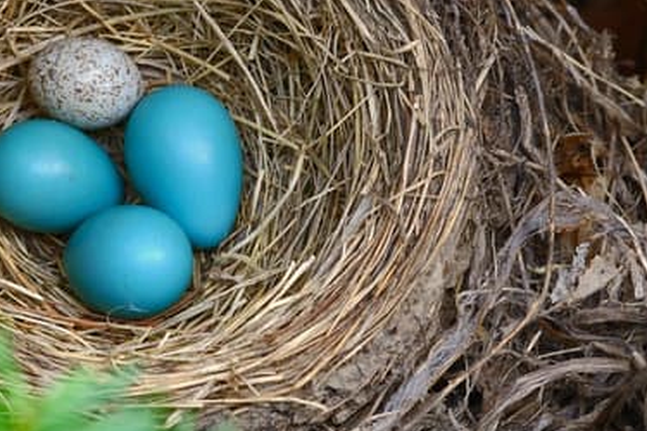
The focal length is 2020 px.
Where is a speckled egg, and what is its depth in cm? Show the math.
Pixel: (85, 81)
Edges: (28, 71), (142, 92)
Size in the image = √((142 − 28)² + (92 − 71)²) = 116 px
True size ≈ 2.0 cm
Distance = focal length × true size / size in the image = 2020 × 2.0 / 116 = 34.8 cm
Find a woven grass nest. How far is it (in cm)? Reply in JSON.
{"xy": [366, 114], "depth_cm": 33.7}
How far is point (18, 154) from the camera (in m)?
0.35
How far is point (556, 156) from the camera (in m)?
0.33
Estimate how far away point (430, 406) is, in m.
0.31
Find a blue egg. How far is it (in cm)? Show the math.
Pixel: (187, 161)
Edges: (159, 90), (219, 242)
Size in the image = √((219 − 159)² + (242 − 90)²) = 163 px
True size ≈ 2.8 cm
Distance = focal length × true size / size in the image = 2020 × 2.8 / 163 = 34.7 cm
